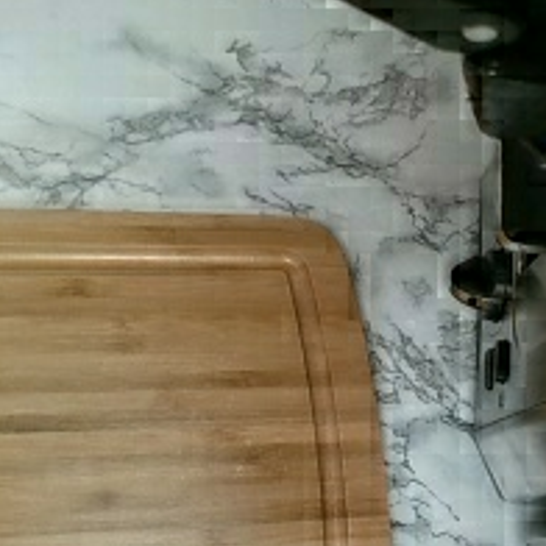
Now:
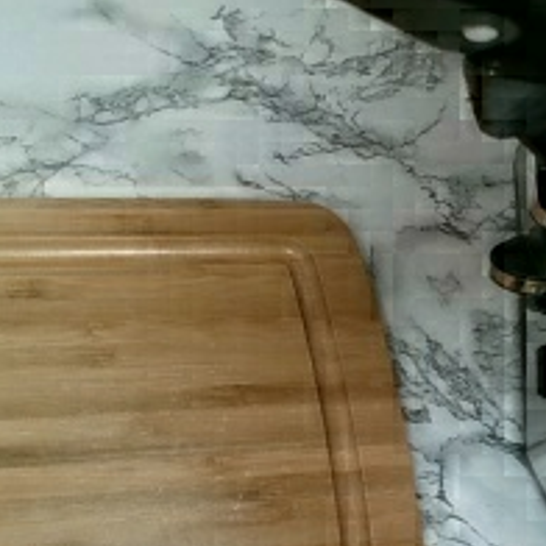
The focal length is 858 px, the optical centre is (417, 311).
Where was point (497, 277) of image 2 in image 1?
[455, 291]
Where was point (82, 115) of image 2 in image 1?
[115, 135]
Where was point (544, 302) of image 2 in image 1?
[493, 314]
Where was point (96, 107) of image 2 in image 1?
[127, 128]
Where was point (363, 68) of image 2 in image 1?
[356, 97]
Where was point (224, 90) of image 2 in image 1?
[236, 115]
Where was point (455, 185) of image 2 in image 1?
[430, 202]
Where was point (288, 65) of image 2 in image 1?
[291, 94]
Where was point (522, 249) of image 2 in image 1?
[475, 270]
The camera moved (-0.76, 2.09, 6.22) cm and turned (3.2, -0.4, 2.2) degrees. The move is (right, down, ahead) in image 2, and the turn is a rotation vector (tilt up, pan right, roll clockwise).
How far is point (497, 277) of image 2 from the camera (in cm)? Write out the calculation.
Match in image 1: (455, 291)
Lens distortion: small
With the camera's turn undone = (455, 291) rotated by (-3.2, 0.4, -2.2) degrees = (461, 337)
Disparity in y = 337 - 277 = 60 px
Pixels from centre = 337 - 311 = 26 px
Depth = (focal length * move down - pixels from centre * move ahead) / disparity = (858 * 2.09 - 26 * 6.22) / 60 = (1793.22 - 161.72) / 60 = 1631.5 / 60 = 27.2 cm
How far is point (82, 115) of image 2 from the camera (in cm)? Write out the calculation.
Match in image 1: (115, 135)
Lens distortion: small
With the camera's turn undone = (115, 135) rotated by (-3.2, 0.4, -2.2) degrees = (119, 196)
Disparity in y = 196 - 115 = 81 px
Pixels from centre = 196 - 311 = -115 px
Depth = (focal length * move down - pixels from centre * move ahead) / disparity = (858 * 2.09 - (-115) * 6.22) / 81 = (1793.22 - (-715.3)) / 81 = 2508.52 / 81 = 31.0 cm
